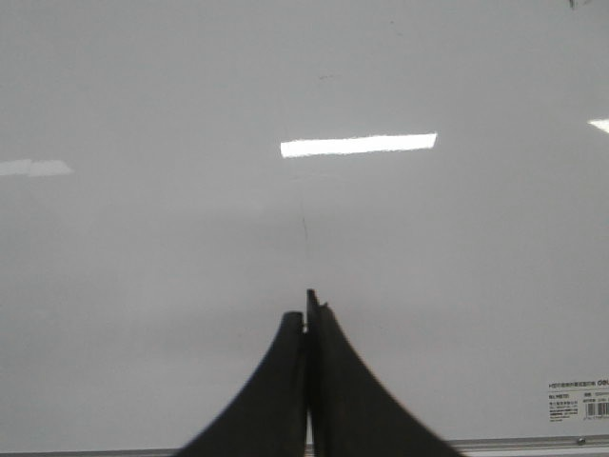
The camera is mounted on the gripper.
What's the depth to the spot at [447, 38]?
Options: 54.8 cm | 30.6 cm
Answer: 30.6 cm
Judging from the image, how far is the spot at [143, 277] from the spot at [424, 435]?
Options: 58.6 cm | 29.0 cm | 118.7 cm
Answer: 29.0 cm
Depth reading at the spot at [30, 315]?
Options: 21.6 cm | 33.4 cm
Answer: 33.4 cm
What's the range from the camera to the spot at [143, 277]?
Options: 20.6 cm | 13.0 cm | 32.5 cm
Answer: 32.5 cm
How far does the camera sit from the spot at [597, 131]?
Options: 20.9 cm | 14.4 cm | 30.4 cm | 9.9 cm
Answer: 30.4 cm
